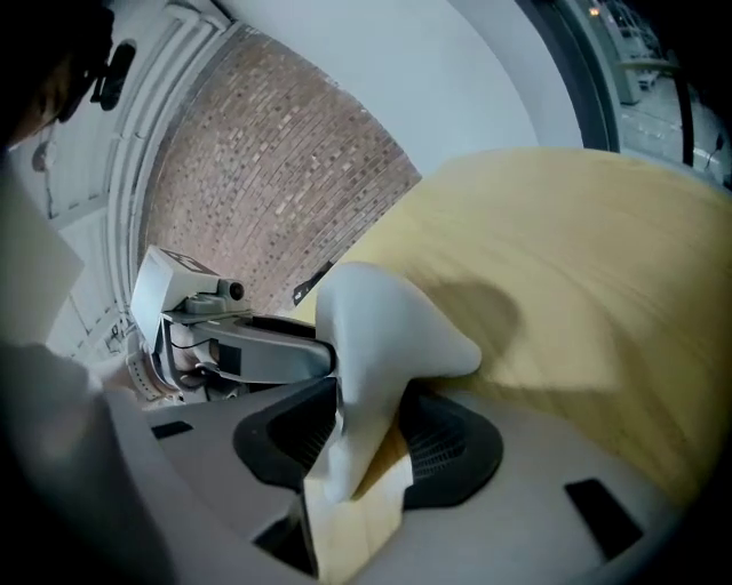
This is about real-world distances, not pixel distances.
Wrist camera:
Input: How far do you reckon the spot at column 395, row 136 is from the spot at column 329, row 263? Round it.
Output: 4 ft
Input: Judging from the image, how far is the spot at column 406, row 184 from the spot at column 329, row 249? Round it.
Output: 3 ft
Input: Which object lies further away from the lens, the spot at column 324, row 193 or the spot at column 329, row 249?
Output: The spot at column 329, row 249
